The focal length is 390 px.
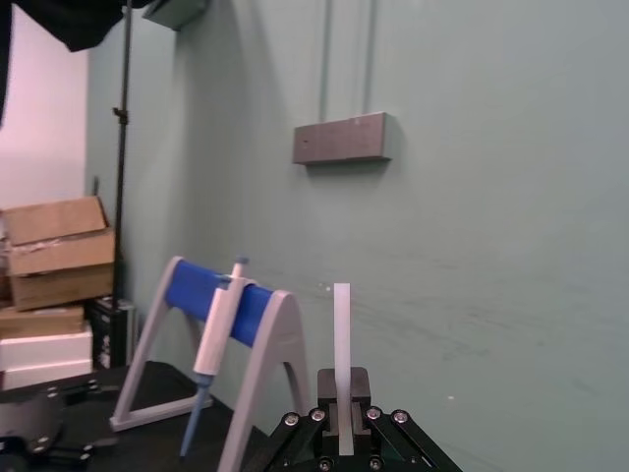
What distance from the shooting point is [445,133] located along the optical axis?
2.291 ft

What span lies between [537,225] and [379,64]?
0.454 m

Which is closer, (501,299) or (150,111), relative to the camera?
(501,299)

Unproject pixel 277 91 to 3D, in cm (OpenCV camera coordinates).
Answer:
(-10.9, -40.2, 103.1)

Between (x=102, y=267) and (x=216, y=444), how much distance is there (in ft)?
4.623

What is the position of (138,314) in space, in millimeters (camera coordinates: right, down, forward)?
(-800, 319, 1707)

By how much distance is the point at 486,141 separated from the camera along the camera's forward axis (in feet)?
2.128

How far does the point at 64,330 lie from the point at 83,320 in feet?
0.253

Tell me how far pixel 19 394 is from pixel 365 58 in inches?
36.76

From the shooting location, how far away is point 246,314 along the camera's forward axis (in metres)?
0.476

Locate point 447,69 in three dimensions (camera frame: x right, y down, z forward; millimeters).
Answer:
(234, -313, 697)

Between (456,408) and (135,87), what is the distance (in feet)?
5.987

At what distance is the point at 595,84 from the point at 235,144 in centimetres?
90.2

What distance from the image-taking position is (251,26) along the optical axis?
1.122 m

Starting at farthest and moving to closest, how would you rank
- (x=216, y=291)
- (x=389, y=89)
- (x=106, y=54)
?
(x=106, y=54), (x=389, y=89), (x=216, y=291)

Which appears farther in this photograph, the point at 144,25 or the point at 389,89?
the point at 144,25

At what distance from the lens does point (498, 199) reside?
0.632 meters

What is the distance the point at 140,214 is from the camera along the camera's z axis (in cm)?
169.8

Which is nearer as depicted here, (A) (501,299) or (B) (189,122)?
(A) (501,299)

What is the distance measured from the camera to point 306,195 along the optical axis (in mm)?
950

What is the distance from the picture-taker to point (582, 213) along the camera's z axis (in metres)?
0.551

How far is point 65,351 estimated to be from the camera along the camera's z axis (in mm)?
1543

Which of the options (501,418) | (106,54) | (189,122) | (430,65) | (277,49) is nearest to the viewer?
(501,418)
